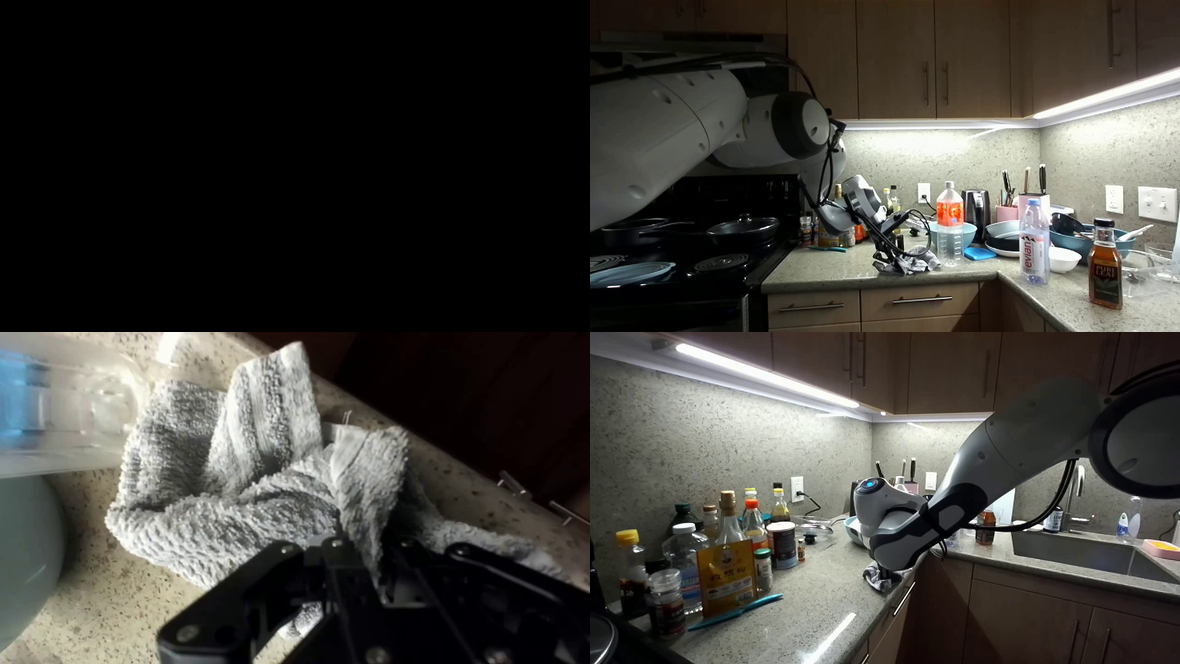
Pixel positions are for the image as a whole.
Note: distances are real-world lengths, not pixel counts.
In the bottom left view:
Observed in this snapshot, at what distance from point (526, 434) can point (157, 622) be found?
2.833 feet

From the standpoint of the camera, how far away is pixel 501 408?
0.80 meters

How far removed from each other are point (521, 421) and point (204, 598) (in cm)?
90.6

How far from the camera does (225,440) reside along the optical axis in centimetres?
18.3

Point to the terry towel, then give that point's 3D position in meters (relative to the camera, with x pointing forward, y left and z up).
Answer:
[222, 526], at (0.162, 0.036, -0.013)

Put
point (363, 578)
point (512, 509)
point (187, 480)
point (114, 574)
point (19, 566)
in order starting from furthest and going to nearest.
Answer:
point (114, 574) > point (19, 566) > point (187, 480) > point (512, 509) > point (363, 578)

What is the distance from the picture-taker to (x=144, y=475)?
18.5 centimetres

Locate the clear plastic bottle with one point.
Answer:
(69, 420)

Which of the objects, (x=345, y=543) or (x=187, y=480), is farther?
(x=187, y=480)

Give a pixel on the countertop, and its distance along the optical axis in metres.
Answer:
(115,595), 0.291 metres

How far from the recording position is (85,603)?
0.31 meters

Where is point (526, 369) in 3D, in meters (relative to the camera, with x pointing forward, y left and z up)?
(0.767, -0.521, 0.293)

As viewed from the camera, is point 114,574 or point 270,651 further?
point 114,574

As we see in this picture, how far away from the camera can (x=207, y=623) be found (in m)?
0.09

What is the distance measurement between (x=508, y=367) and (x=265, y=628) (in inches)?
35.54

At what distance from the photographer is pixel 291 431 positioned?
0.17 m

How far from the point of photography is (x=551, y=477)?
30.88 inches

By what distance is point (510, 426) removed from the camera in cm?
79.9

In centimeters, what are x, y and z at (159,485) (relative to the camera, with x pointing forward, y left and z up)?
(18.5, 7.6, 0.8)

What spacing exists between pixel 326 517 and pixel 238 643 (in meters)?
0.08
